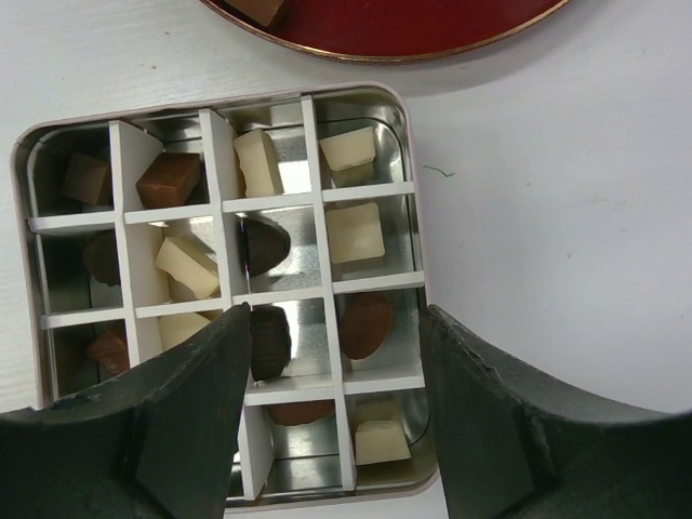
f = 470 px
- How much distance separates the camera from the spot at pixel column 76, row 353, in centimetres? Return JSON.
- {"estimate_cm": 23.0}
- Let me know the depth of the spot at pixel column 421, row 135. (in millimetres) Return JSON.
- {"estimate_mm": 258}
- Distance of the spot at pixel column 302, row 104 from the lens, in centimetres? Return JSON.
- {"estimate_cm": 20.9}
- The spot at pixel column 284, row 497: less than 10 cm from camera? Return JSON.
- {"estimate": false}
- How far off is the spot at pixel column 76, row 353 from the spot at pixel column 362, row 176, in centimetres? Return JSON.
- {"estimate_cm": 17.0}
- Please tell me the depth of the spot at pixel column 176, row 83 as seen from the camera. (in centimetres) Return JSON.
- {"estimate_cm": 26.1}
